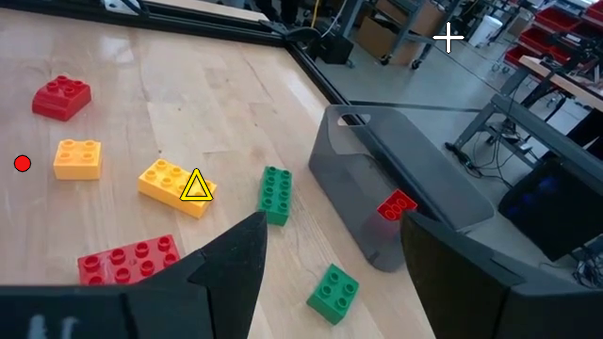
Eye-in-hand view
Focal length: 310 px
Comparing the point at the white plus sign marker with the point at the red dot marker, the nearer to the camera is the point at the red dot marker.
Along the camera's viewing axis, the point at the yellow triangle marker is 0.29 m out.
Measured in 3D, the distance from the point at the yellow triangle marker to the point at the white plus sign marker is 5.32 m.
